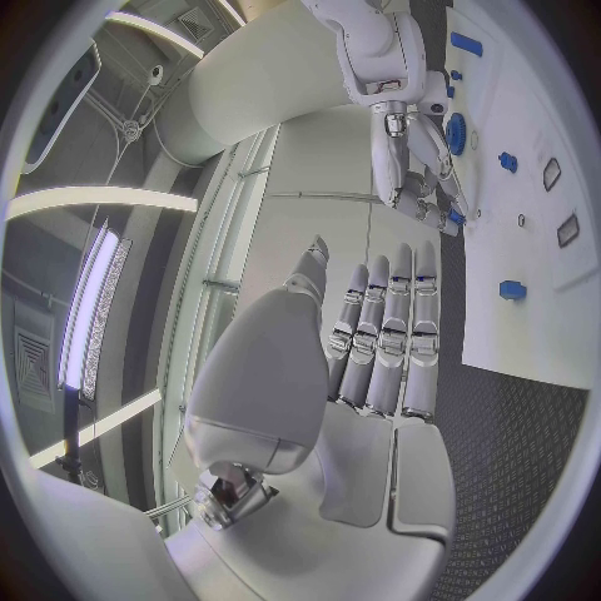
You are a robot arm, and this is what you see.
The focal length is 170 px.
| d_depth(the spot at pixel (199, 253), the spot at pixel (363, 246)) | 0.76 meters. |
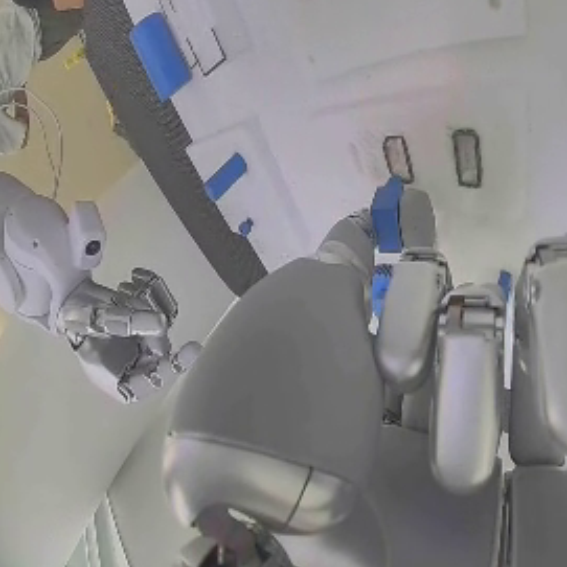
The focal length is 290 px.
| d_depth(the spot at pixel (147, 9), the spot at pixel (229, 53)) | 0.06 meters. |
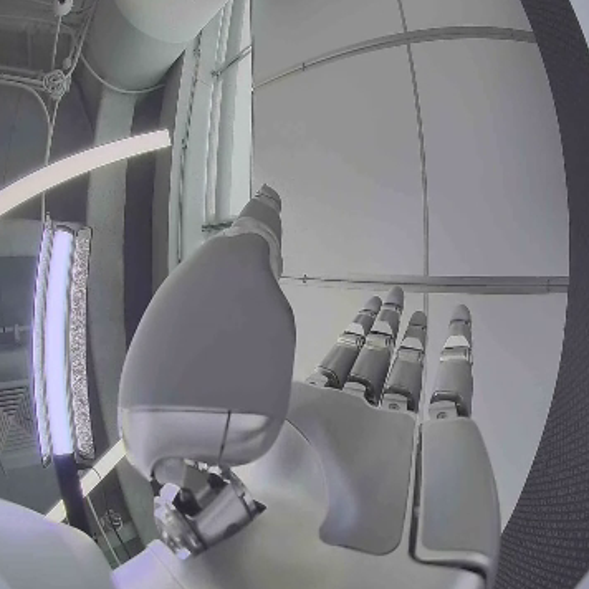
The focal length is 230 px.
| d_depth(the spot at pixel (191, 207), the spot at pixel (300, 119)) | 0.84 meters. |
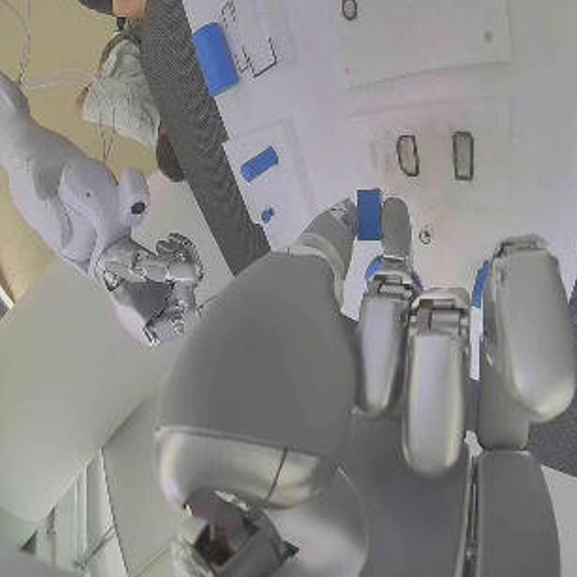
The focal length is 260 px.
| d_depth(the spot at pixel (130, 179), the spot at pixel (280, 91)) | 0.05 meters. |
